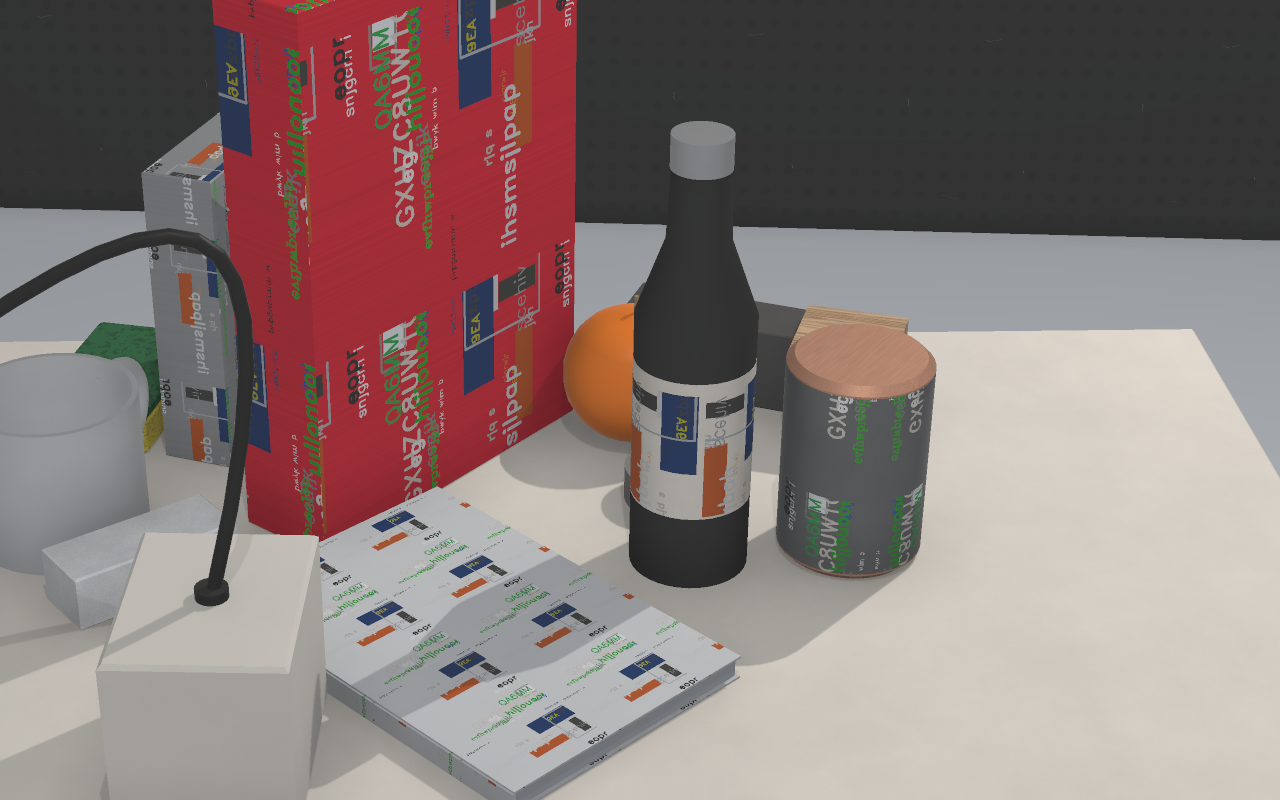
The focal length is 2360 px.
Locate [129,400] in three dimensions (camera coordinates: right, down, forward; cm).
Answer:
(-25.3, 0.0, 116.7)

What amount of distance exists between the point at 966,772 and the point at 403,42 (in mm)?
427

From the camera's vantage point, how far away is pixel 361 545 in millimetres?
1178

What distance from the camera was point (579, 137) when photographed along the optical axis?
3.696 meters

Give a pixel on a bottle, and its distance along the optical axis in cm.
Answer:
[694,378], 111.5 cm

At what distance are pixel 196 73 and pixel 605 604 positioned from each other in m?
2.675

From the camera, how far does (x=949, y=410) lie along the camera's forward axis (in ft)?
4.391

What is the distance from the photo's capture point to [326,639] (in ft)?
3.628

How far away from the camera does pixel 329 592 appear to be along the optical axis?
1.140 meters

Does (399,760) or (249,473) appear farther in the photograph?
(249,473)

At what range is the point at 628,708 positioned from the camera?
3.488ft

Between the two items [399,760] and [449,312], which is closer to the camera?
[399,760]

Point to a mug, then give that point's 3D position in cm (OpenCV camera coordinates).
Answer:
(73, 464), at (-27.5, 3.1, 114.5)

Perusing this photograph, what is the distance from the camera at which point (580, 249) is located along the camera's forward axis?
367.9 cm

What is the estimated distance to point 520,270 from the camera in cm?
124.6

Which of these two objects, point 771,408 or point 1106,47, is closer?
point 771,408

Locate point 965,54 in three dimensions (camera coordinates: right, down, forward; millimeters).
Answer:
(500, -530, 3619)

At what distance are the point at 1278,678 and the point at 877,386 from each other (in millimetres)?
234

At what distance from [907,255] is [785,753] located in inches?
105.46
